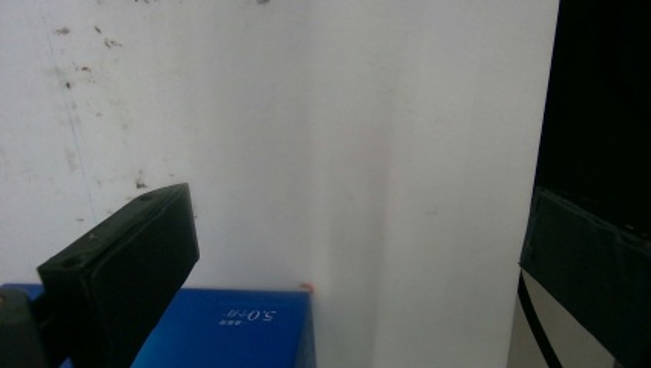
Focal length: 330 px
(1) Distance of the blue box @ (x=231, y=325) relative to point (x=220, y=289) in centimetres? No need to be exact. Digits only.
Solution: 5
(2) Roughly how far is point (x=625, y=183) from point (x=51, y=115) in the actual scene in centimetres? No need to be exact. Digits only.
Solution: 46
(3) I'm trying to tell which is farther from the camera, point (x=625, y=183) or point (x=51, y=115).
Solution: point (x=625, y=183)
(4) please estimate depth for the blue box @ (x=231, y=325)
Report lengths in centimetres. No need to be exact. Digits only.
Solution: 20
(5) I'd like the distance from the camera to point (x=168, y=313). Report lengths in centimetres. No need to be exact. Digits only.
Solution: 22
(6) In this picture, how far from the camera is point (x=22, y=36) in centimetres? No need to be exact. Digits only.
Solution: 21
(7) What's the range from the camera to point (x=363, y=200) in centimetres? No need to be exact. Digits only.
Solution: 22
